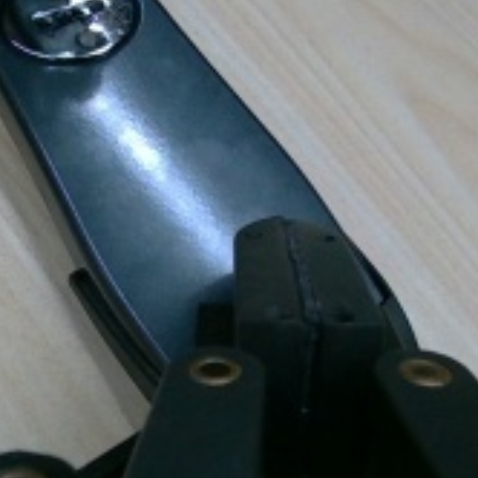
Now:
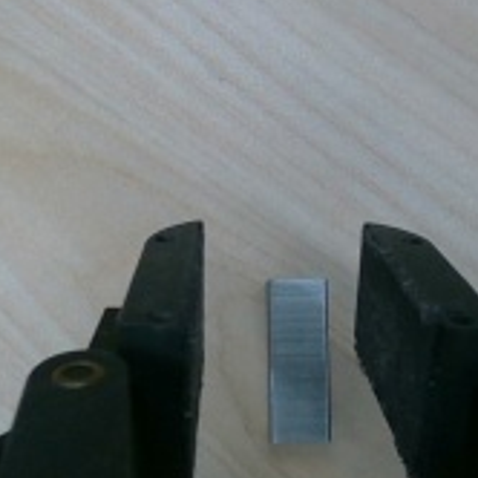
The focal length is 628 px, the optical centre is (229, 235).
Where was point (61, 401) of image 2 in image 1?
on the gripper
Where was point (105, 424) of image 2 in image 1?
on the gripper
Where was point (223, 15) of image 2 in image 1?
out of view
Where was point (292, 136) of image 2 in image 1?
out of view
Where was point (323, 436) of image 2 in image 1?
out of view
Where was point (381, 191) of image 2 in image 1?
out of view
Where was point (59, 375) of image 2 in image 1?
on the gripper
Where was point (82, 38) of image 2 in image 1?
out of view
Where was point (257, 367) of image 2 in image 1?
out of view
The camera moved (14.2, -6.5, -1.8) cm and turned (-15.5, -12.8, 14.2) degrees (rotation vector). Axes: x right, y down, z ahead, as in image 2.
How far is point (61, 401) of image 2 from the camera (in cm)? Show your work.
In image 1: it moves with the camera, so can't triangulate
Estimated depth ≈ 6.5 cm
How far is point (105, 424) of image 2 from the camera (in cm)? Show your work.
In image 1: it moves with the camera, so can't triangulate
Estimated depth ≈ 6.2 cm
